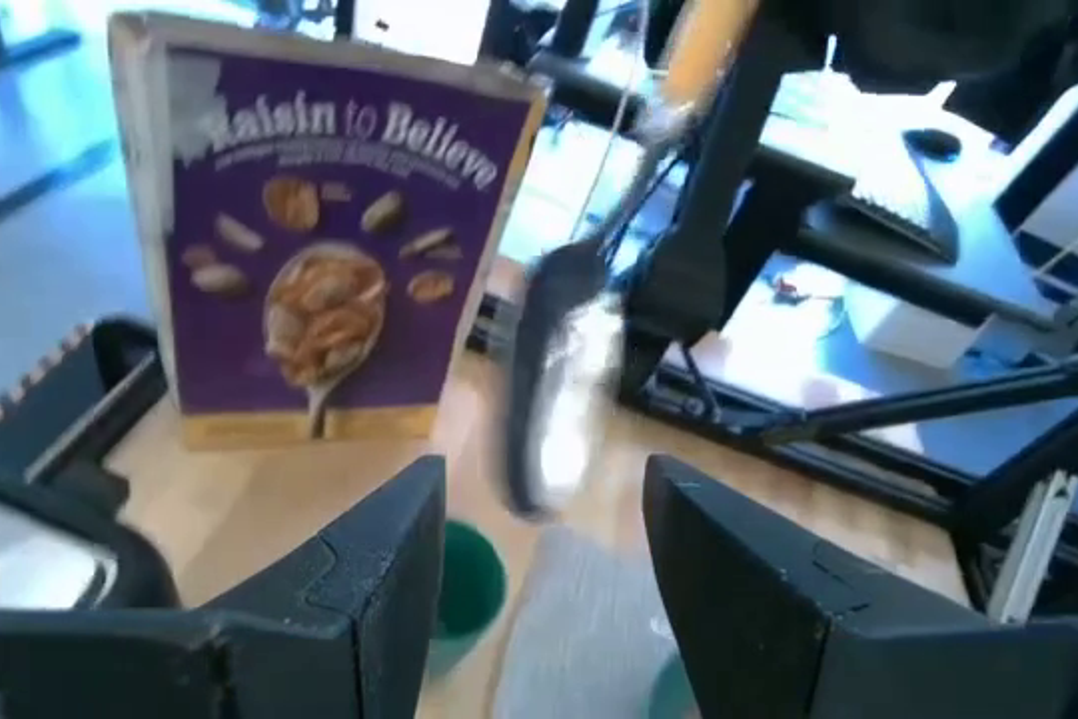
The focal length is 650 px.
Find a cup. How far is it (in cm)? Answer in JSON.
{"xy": [474, 582], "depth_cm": 39.9}
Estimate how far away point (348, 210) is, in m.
0.39
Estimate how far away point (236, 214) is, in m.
0.37
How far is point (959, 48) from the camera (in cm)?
18.7
